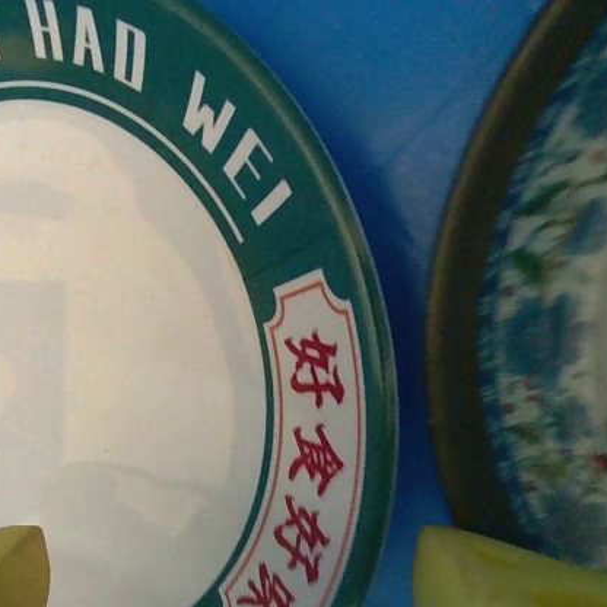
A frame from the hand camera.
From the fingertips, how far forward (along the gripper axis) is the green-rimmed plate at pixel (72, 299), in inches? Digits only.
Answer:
1.8
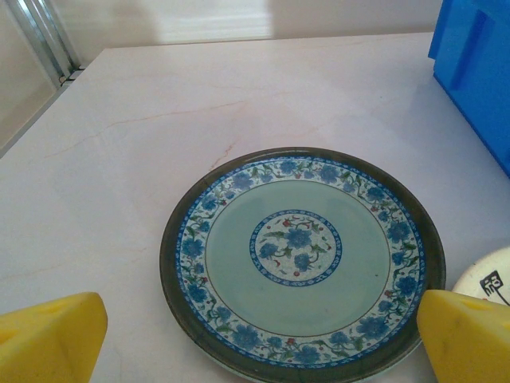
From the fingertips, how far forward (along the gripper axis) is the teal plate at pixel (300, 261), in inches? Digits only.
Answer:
2.9
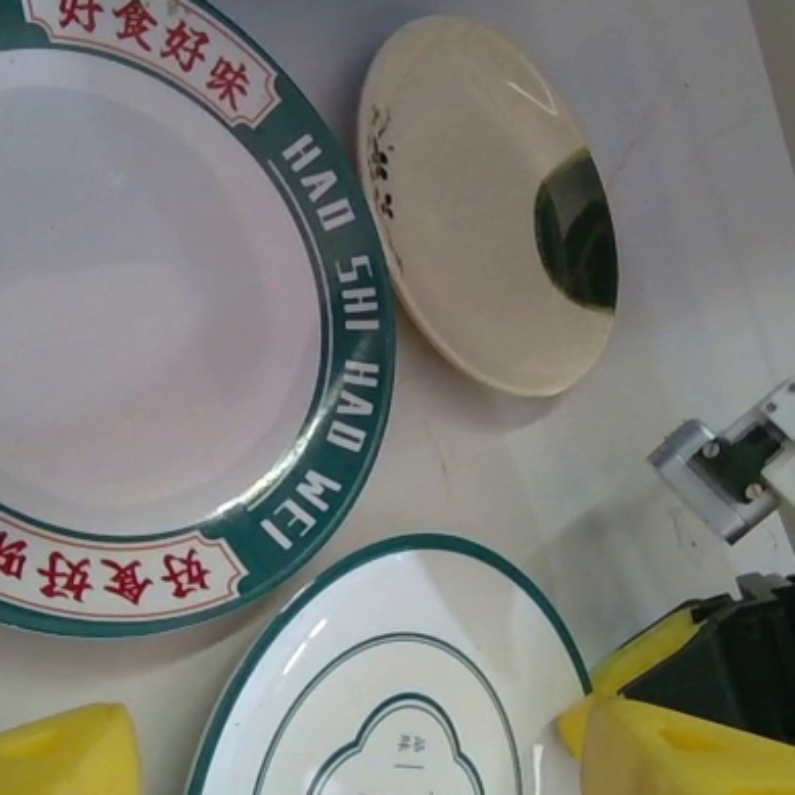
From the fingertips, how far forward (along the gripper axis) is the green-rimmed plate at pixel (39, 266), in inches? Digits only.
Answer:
5.2
